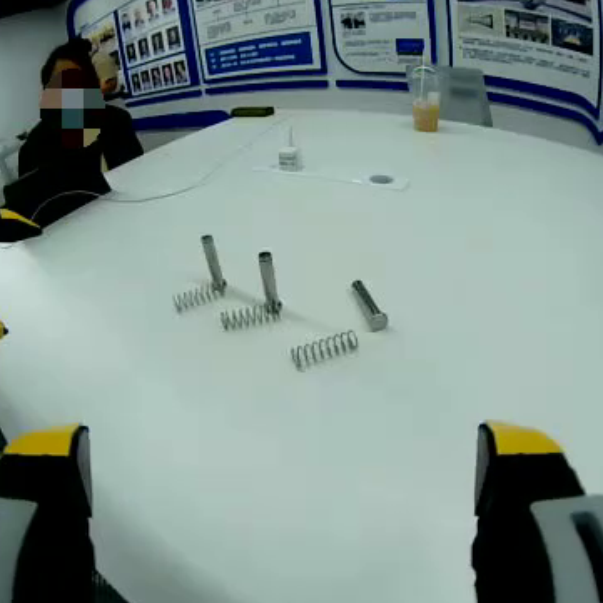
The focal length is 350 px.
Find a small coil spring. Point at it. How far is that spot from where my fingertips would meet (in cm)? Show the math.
Where the fingertips would meet: at (295, 424), depth ~ 12.5 cm
Small coil spring: at (336, 344), depth ~ 27.6 cm
Forward = object depth - fingertip depth = 27.6 - 12.5 = 15.1 cm
Right of the fingertips ~ 3.7 cm
Down from the fingertips ~ 0.3 cm
Straight-line distance = sqrt(forward**2 + right**2 + down**2) = sqrt(15.1**2 + 3.7**2 + 0.3**2) = 15.5 cm
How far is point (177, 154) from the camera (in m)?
0.849
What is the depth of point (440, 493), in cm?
16.2
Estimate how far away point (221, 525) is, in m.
0.162
